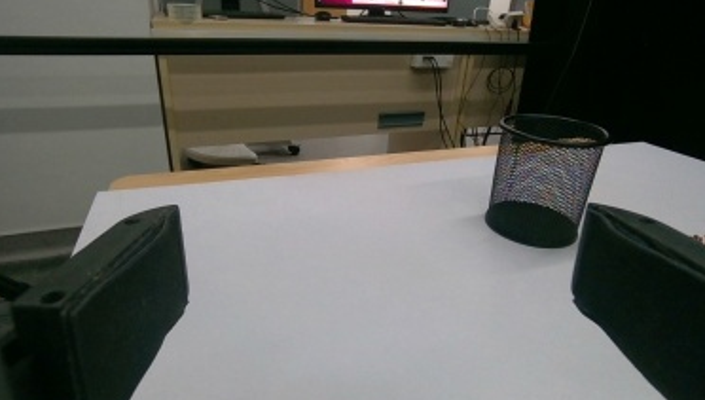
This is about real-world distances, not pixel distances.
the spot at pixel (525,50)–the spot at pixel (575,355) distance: 53.6 in
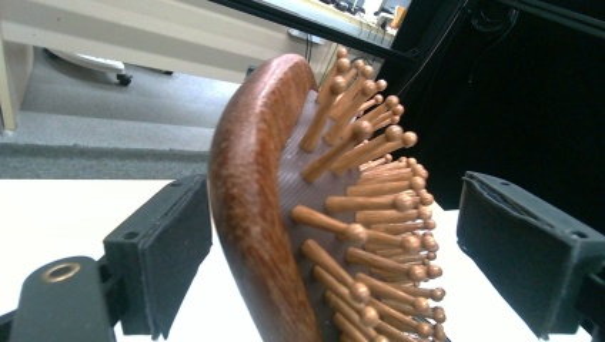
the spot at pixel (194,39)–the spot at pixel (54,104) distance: 25.9 in
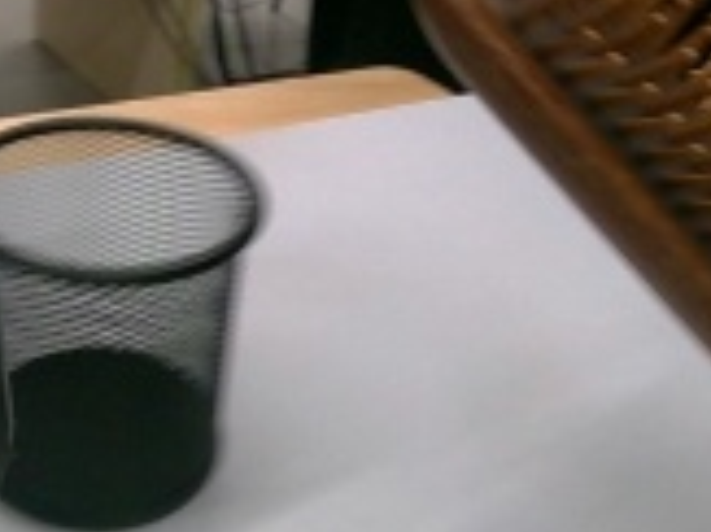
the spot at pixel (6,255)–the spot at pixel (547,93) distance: 5.4 in
